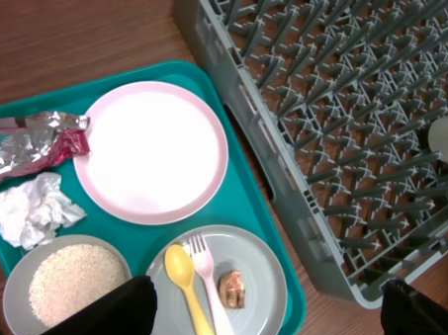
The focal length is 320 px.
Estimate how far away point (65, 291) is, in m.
0.361
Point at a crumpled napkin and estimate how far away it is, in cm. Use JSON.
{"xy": [22, 210], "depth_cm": 35.1}
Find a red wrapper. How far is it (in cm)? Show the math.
Position in the image: (22, 146)
Opposite edges: (23, 117), (29, 174)
Size in pixels = √((29 - 23)² + (174 - 117)²) = 57 px
Physical size ≈ 6.1 cm
Depth = focal length · physical size / size in pixels = 320 · 6.1 / 57 = 34.2 cm
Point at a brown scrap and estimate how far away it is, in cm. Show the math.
Position in the image: (234, 289)
Opposite edges: (231, 271), (231, 308)
Size in pixels = 308 - 271 = 37 px
Physical size ≈ 4.6 cm
Depth = focal length · physical size / size in pixels = 320 · 4.6 / 37 = 39.8 cm
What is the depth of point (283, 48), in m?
0.494
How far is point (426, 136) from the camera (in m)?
0.549
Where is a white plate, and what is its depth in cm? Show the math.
Position in the image: (150, 151)
Opposite edges: (135, 222), (171, 84)
Size in pixels = √((171 - 135)² + (222 - 84)²) = 143 px
Physical size ≈ 18.6 cm
Depth = focal length · physical size / size in pixels = 320 · 18.6 / 143 = 41.6 cm
